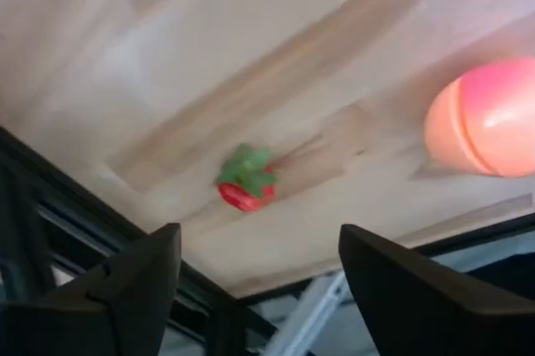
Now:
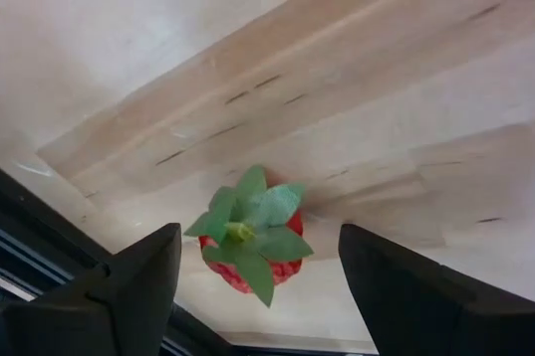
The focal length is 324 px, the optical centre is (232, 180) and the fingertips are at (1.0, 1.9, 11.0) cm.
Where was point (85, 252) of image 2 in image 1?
[129, 231]
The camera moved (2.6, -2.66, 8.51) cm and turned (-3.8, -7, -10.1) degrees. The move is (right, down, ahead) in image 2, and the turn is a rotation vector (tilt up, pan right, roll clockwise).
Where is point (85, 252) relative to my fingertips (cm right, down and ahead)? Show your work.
Same point in image 1: (129, 231)
Lens distortion: small
Corrected for the turn = (129, 231) rotated by (3.8, 7, 10.1) degrees = (166, 193)
Disparity in x = 166 - 85 = 81 px
Pixels from centre = 166 - 232 = -66 px
Depth = (focal length * move right - pixels from centre * move ahead) / disparity = (324 * 2.6 - (-66) * 8.51) / 81 = (842.4 - (-561.66)) / 81 = 1404.06 / 81 = 17.3 cm
Right of the camera = (x - centre x) * depth / focal length = (85 - 232) * 17.3 / 324 = -7.8 cm
Down from the camera = (y - centre y) * depth / focal length = (252 - 180) * 17.3 / 324 = 3.8 cm
Offset = (right, down, depth) - fingertips = (-7.8, 3.8, 17.3) - (1.0, 1.9, 11.0) = (-8.8, 1.9, 6.3) cm
Would closing now pinch that exact spot? no
